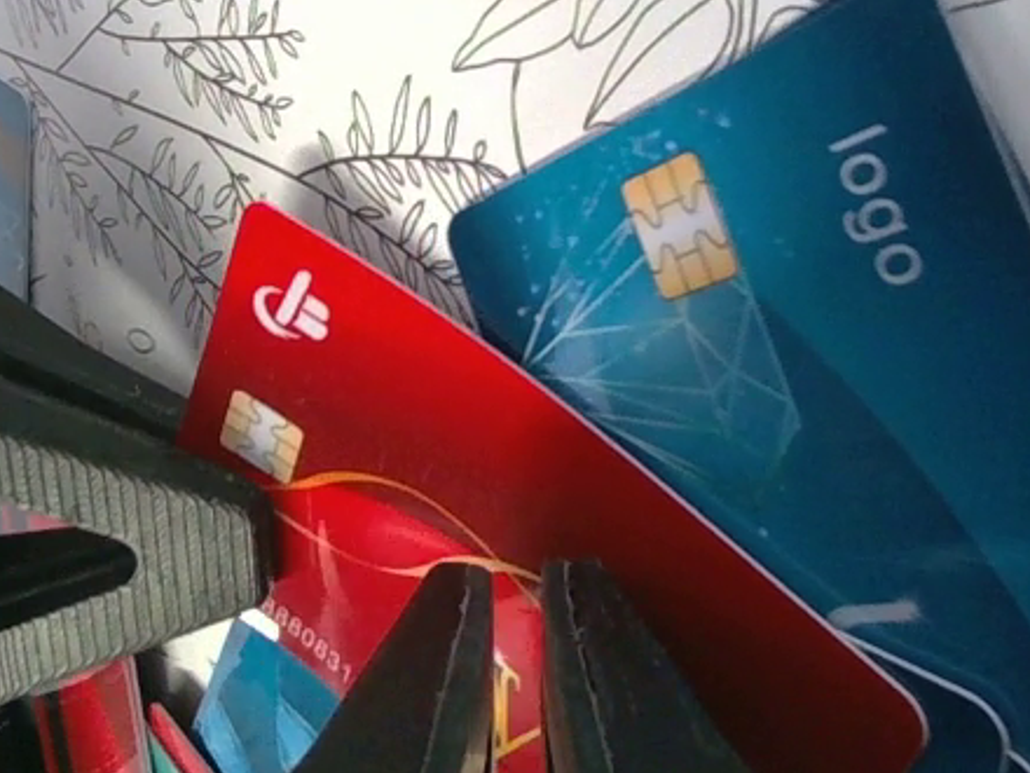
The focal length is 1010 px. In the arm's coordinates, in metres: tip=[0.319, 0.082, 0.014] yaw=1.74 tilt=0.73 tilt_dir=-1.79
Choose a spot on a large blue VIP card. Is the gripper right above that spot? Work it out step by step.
Large blue VIP card: at (766, 272)
Spot straight below the gripper: (555, 600)
Gap right in the picture ≈ 0.020 m
Gap up in the picture ≈ 0.034 m
Picture right, in the arm's axes = (cos(yaw), sin(yaw)) = (cos(1.74), sin(1.74)) = (-0.168, 0.986)
Picture up, in the arm's axes = (-sin(yaw), cos(yaw)) = (-0.986, -0.168)
Move = gap right · picture right + gap up · picture up = 0.020 · (-0.168, 0.986) + 0.034 · (-0.986, -0.168) = (-0.037, 0.014) m
New position = tip + move = (0.319, 0.082) + (-0.037, 0.014) = (0.282, 0.096) m
Length of the move = √((-0.037)² + 0.014²) = 0.040 m
Lined up (within 0.02 m)? 0.040 ≥ 0.02, so no
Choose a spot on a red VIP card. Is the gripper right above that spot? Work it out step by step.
Red VIP card: at (359, 401)
Spot straight below the gripper: (555, 600)
Gap right in the picture ≈ -0.026 m
Gap up in the picture ≈ 0.015 m
Picture right, in the arm's axes = (cos(yaw), sin(yaw)) = (cos(1.74), sin(1.74)) = (-0.168, 0.986)
Picture up, in the arm's axes = (-sin(yaw), cos(yaw)) = (-0.986, -0.168)
Move = gap right · picture right + gap up · picture up = -0.026 · (-0.168, 0.986) + 0.015 · (-0.986, -0.168) = (-0.010, -0.028) m
New position = tip + move = (0.319, 0.082) + (-0.010, -0.028) = (0.309, 0.054) m
Length of the move = √((-0.010)² + (-0.028)²) = 0.030 m
Lined up (within 0.02 m)? 0.030 ≥ 0.02, so no
